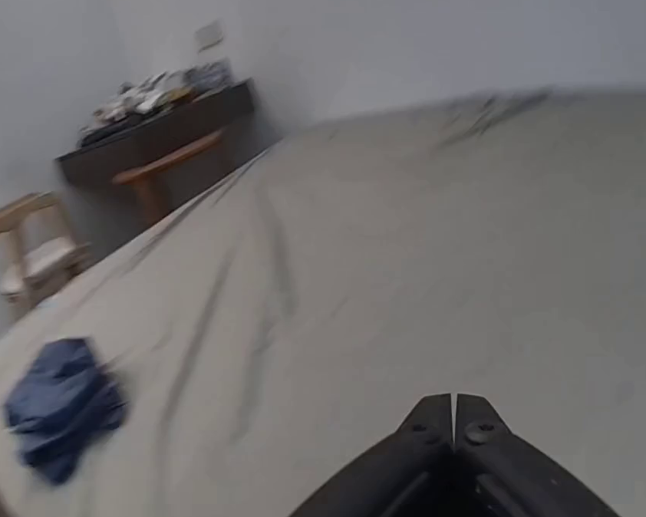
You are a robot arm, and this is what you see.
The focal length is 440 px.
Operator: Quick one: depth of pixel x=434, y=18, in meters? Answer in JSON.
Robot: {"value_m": 1.226}
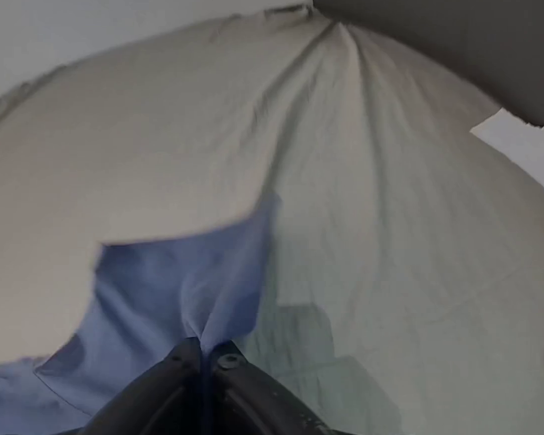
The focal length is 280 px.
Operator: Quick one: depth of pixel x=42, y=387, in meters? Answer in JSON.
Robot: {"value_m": 0.147}
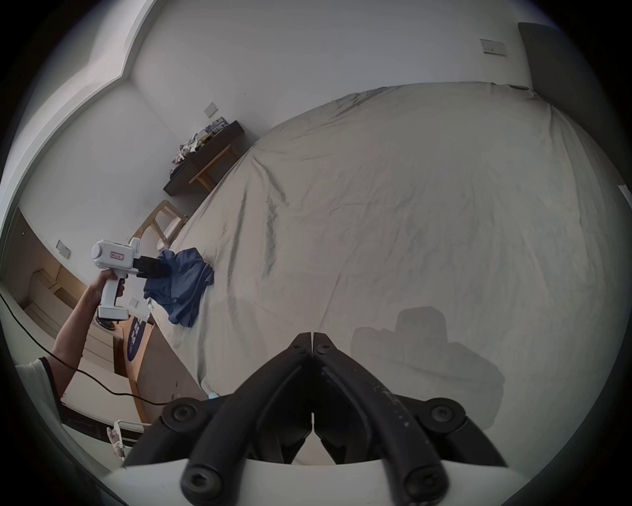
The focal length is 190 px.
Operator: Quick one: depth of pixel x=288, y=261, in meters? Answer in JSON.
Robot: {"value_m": 0.311}
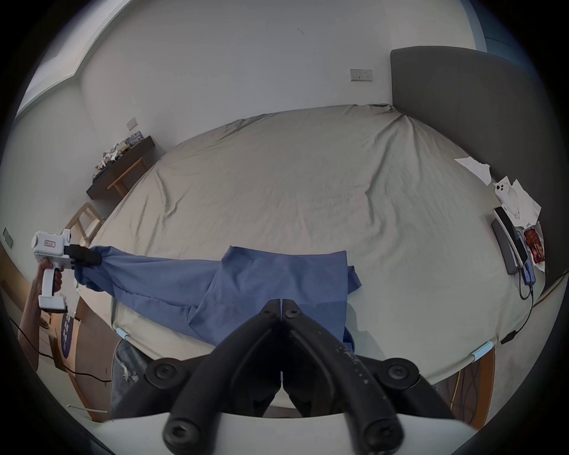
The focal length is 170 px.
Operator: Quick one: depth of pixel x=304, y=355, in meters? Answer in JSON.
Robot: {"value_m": 0.064}
